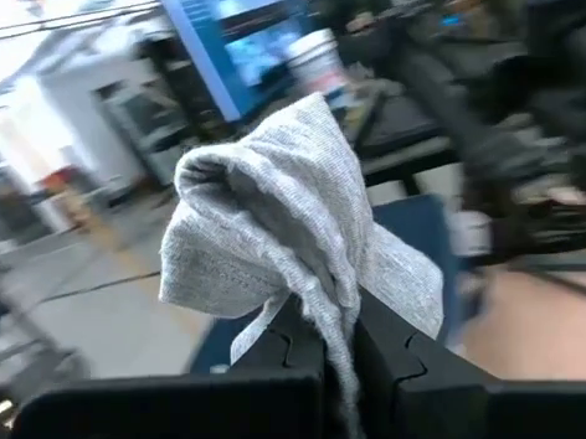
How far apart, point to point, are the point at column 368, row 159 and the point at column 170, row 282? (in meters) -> 0.847m.
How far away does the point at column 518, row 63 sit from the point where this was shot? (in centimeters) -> 34.0cm.
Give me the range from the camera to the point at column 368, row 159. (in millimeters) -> 913mm.
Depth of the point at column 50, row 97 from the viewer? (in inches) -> 180.9in.
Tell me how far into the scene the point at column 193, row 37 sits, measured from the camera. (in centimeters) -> 84.6cm.
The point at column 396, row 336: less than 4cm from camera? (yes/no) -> No.
